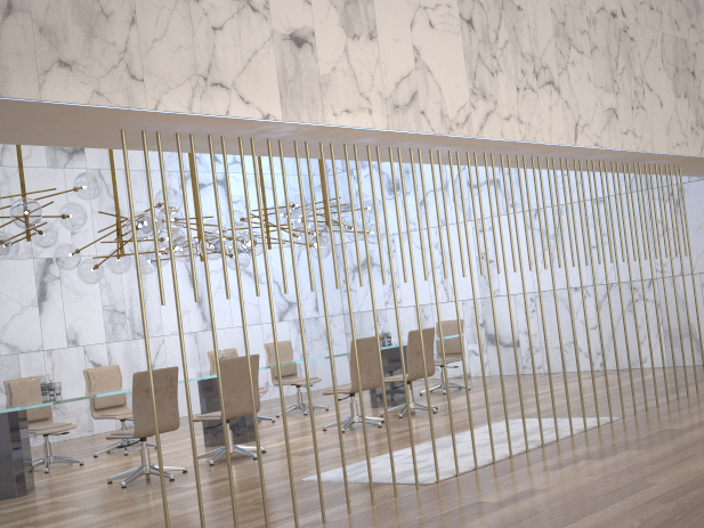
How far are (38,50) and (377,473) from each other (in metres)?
4.33

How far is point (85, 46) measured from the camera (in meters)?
5.15

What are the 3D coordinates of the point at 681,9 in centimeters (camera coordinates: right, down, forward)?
(349, -269, 1076)

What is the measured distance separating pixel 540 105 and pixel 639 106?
184cm

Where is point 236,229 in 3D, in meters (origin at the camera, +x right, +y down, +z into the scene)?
(-1.38, -0.41, 12.12)

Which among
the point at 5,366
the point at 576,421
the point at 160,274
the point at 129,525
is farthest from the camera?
the point at 5,366

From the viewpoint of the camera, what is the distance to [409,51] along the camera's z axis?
7144 mm

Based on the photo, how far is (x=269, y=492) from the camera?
7732 millimetres

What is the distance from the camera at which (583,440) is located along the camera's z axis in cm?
842

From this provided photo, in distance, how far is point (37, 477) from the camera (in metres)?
10.2

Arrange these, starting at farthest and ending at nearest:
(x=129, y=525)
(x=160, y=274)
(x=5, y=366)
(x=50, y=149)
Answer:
(x=50, y=149) → (x=5, y=366) → (x=129, y=525) → (x=160, y=274)

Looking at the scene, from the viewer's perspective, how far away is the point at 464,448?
861cm

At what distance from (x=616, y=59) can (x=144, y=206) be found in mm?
8016

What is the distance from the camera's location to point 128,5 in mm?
5382

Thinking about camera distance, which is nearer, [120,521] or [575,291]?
[120,521]

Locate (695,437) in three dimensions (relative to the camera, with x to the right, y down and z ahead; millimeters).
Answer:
(2712, 1370, 7930)

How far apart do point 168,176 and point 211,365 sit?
4.22 m

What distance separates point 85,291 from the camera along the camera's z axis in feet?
46.7

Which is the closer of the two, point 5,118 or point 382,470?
point 5,118

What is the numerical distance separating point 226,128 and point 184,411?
975 cm

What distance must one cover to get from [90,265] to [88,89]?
5.98 meters

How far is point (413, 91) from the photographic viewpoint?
7.13 m

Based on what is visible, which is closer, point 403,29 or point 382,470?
point 403,29
